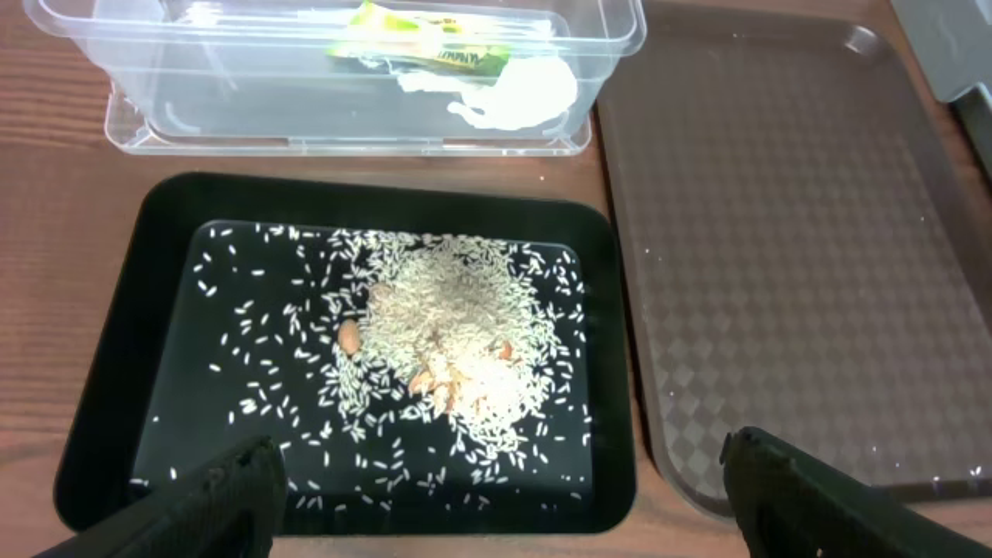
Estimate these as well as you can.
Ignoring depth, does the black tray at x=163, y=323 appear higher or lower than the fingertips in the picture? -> Higher.
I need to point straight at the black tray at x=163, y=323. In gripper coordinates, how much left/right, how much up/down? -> 8 inches to the left, 3 inches down.
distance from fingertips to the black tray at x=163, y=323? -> ~11 inches.
